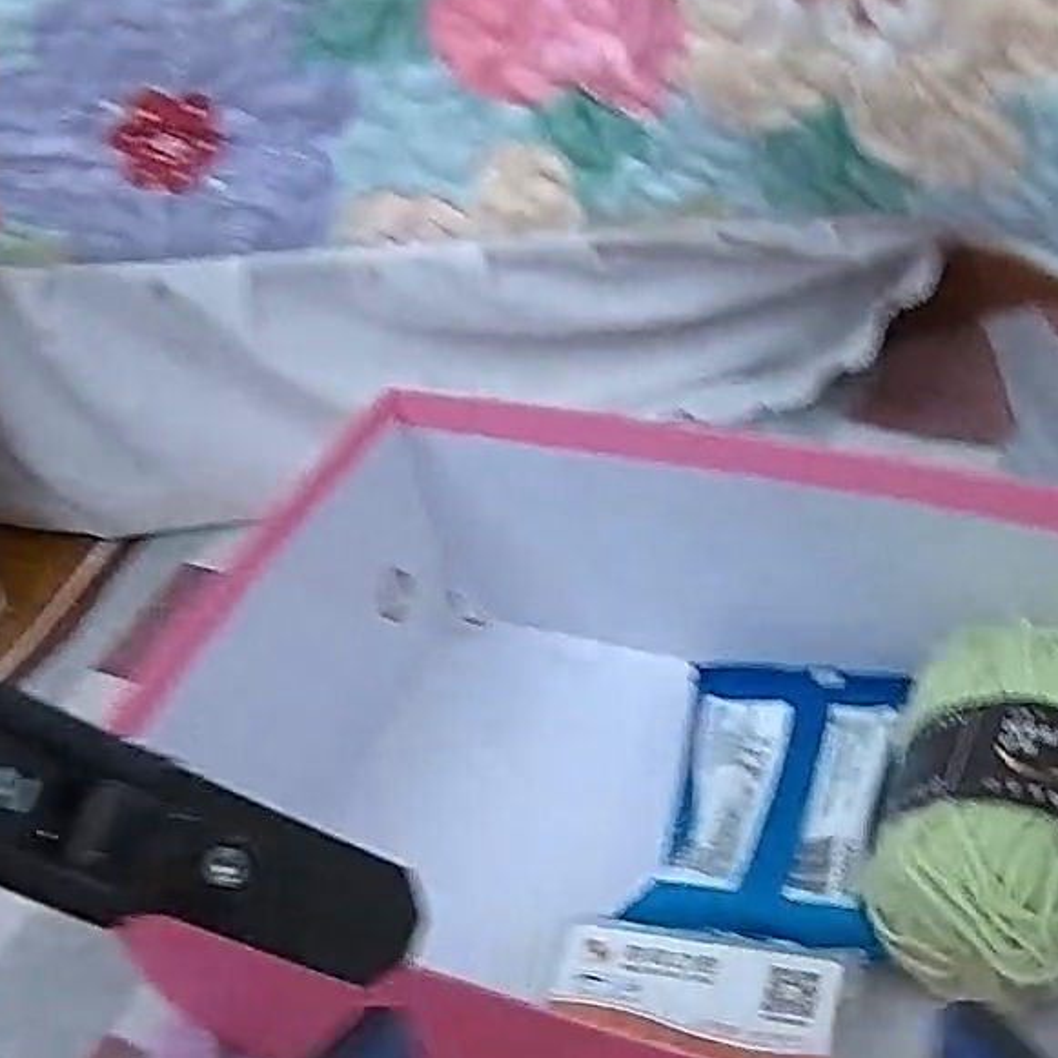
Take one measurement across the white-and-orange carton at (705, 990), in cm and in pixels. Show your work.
Real size ≈ 7.8 cm
Edges: (559, 958), (838, 1020)
Size in the image = √((838 − 559)² + (1020 − 958)²) = 286 px
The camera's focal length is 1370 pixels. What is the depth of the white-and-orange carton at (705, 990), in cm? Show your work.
Depth = focal length × real size / size in the image = 1370 × 7.8 / 286 = 37.4 cm
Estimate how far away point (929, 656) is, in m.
0.436
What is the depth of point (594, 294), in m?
0.514
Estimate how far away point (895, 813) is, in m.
0.360
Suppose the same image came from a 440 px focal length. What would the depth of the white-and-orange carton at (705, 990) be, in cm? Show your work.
Depth = focal length × real size / size in the image = 440 × 7.8 / 286 = 12.0 cm
